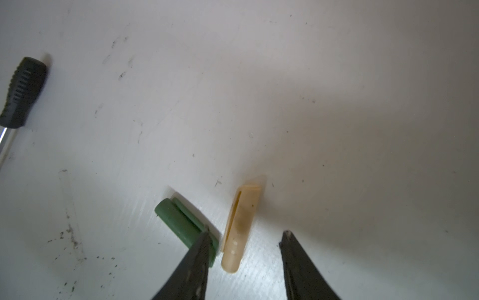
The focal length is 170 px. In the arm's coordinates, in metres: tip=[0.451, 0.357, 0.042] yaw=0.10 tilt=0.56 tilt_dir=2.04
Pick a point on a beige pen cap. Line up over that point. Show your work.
Beige pen cap: pixel (248, 193)
Going straight down, the gripper lands at: (250, 225)
Gap right in the picture: about -0.002 m
Gap up in the picture: about 0.020 m
Picture right, in the arm's axes = (cos(yaw), sin(yaw)) = (cos(0.10), sin(0.10)) = (0.995, 0.100)
Picture up, in the arm's axes = (-sin(yaw), cos(yaw)) = (-0.100, 0.995)
Move = gap right * picture right + gap up * picture up = -0.002 * (0.995, 0.100) + 0.020 * (-0.100, 0.995) = (-0.004, 0.020) m
New position = tip + move = (0.451, 0.357) + (-0.004, 0.020) = (0.447, 0.377) m
Distance to move = sqrt((-0.004)^2 + 0.020^2) = 0.02040 m
Lined up before the move (within 0.02 m)? 0.02040 >= 0.02, so no
